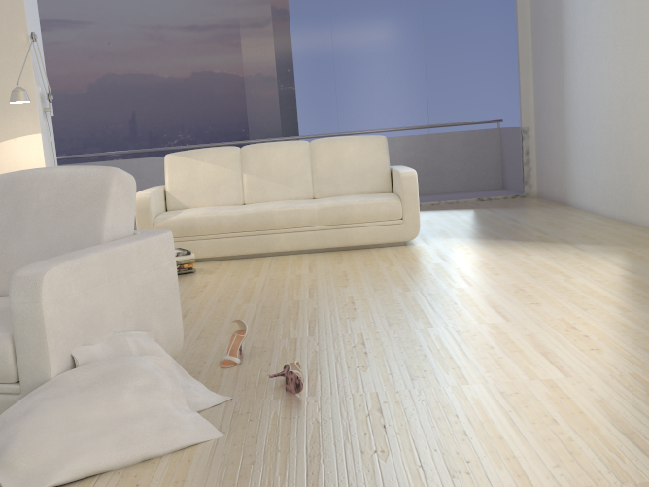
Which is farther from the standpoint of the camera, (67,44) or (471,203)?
(67,44)

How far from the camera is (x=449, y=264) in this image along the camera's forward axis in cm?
557

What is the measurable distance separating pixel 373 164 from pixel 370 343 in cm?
359

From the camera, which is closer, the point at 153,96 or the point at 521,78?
the point at 521,78

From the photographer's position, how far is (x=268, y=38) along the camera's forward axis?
9.49 metres

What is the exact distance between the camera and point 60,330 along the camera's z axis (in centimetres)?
263

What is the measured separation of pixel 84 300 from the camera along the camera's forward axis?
2746 millimetres

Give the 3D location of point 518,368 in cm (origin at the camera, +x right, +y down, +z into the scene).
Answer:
(70, 46, 315)

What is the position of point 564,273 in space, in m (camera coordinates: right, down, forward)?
(1.37, 0.17, 4.95)

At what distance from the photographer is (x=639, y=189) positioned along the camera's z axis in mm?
6651

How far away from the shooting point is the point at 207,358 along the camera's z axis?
3635mm

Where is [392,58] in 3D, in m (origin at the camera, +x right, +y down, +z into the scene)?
(0.74, -2.01, 9.53)

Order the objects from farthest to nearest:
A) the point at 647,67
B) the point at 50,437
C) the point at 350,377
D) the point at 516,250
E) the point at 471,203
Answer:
the point at 471,203
the point at 647,67
the point at 516,250
the point at 350,377
the point at 50,437

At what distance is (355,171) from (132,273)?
4.21 meters

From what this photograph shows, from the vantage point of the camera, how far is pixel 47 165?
279 inches

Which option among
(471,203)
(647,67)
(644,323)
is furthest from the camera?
(471,203)

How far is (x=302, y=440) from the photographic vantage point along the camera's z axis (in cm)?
256

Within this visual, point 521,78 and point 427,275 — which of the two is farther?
point 521,78

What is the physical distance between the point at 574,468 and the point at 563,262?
322 cm

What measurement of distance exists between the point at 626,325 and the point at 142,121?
12086 mm

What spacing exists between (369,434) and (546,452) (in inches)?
20.5

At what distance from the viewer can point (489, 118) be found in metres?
9.63

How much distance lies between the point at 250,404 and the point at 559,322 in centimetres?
156
